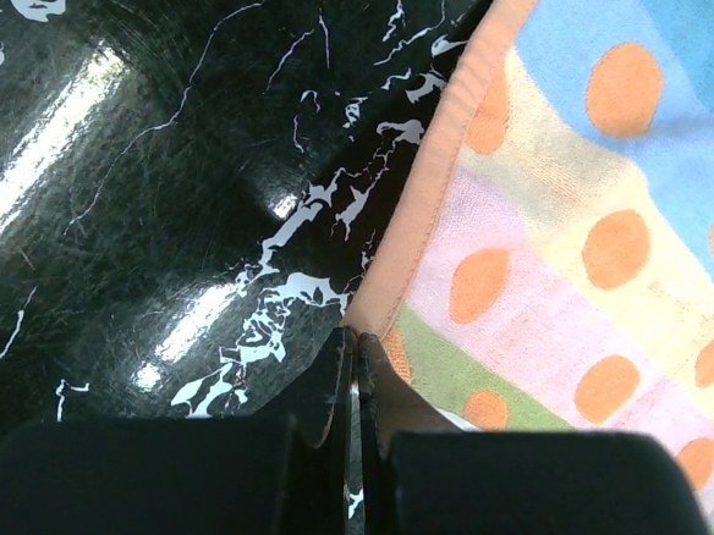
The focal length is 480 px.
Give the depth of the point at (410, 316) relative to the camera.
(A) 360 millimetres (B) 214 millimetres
B
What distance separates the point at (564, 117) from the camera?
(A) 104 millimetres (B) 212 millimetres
B
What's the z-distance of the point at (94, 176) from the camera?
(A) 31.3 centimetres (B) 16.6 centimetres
B
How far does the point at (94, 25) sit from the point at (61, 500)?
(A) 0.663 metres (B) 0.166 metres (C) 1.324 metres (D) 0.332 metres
B
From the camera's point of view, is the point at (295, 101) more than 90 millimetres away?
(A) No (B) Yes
B
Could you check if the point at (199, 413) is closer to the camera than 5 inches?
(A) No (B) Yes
A
